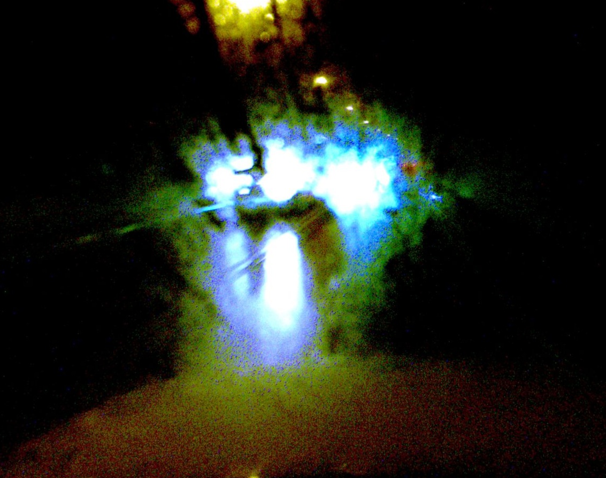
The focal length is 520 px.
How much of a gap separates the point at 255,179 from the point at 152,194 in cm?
330

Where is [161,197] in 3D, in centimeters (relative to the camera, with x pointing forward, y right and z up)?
(1771, -457, 138)

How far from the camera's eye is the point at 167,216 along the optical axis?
14597 millimetres

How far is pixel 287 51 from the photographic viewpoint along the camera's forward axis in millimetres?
14809

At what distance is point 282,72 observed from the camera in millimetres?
19274

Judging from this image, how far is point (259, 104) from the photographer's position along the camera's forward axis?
26.6 metres

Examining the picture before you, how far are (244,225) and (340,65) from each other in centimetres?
668

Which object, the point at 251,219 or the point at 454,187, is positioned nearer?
the point at 251,219

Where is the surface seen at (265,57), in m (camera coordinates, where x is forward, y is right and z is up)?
(16.74, -1.29, 5.87)

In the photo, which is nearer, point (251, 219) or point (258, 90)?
point (251, 219)

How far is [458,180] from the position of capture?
23.4 m

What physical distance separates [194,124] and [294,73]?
4.26 m

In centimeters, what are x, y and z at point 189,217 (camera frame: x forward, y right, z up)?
(1575, -326, 65)

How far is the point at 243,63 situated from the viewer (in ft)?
57.8

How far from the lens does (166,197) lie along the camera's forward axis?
17.7 meters

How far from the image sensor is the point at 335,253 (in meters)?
9.11

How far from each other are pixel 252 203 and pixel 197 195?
174 inches

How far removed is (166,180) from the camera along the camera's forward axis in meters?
18.0

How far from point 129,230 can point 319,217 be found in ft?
16.5

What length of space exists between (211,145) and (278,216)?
710 cm
